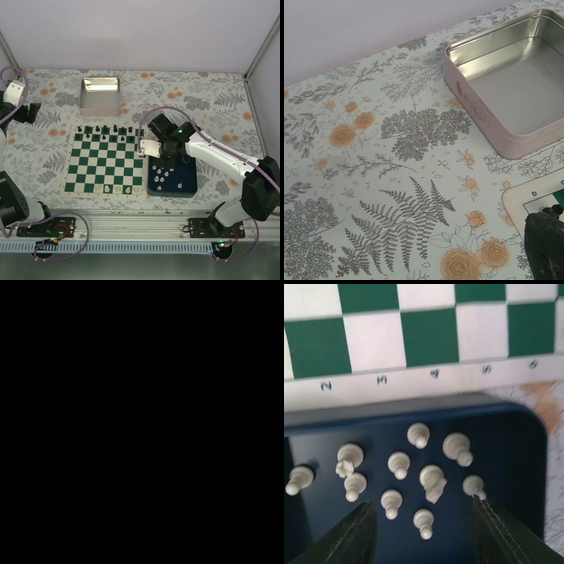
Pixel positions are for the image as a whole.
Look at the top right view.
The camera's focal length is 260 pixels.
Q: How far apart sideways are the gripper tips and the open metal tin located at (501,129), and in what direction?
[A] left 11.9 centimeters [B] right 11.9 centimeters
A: [B]
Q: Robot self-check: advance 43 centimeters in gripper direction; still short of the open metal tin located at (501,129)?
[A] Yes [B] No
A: [B]
